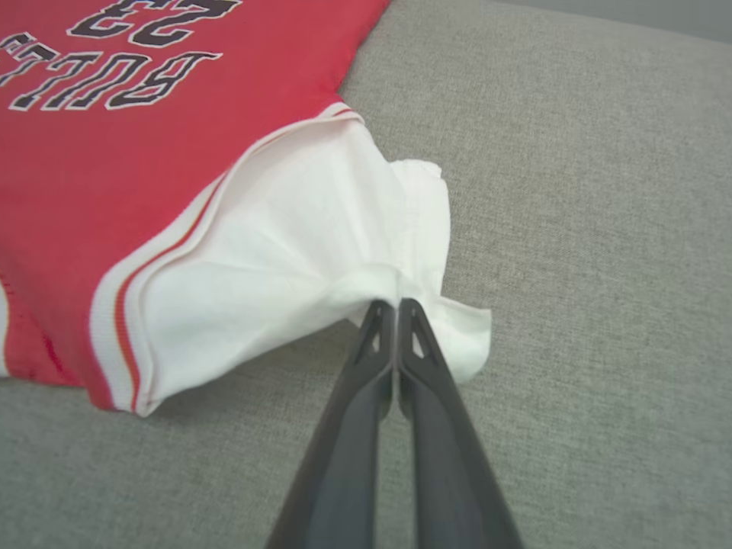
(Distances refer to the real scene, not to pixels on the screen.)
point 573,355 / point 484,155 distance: 10.2 centimetres
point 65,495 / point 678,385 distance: 21.6 centimetres
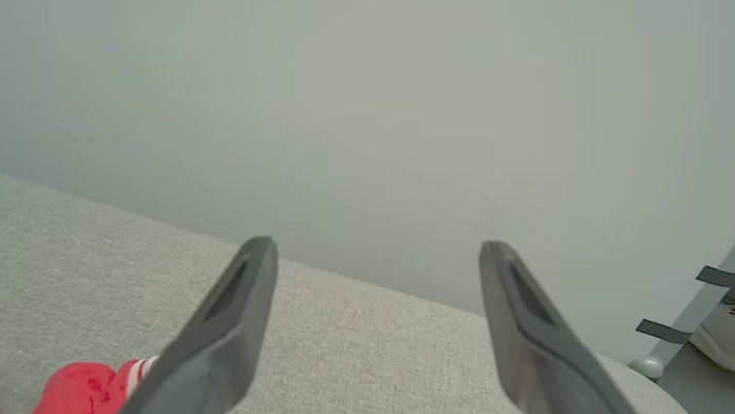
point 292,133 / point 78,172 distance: 29.0 centimetres
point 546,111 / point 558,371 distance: 49.0 centimetres
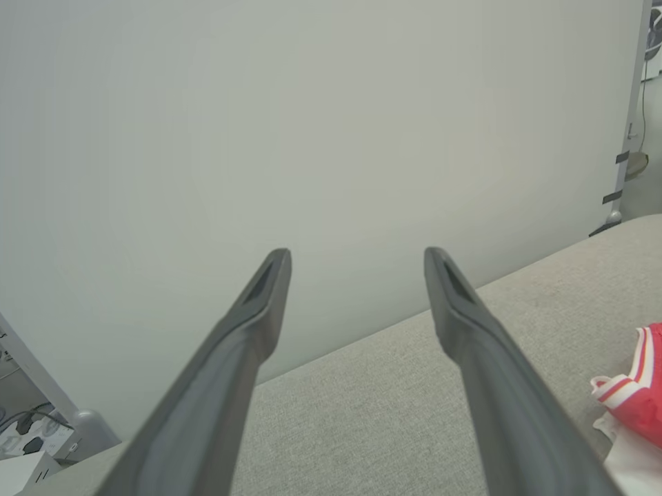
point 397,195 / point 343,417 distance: 37.6 centimetres
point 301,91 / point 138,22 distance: 20.8 centimetres
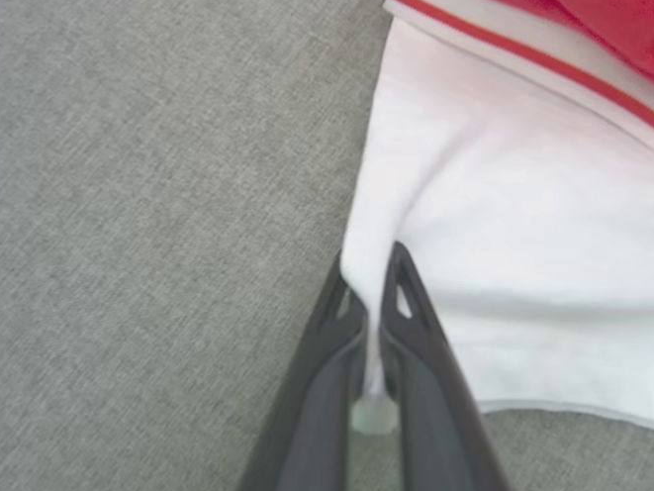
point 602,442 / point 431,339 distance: 9.3 centimetres
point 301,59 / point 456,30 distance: 5.2 centimetres
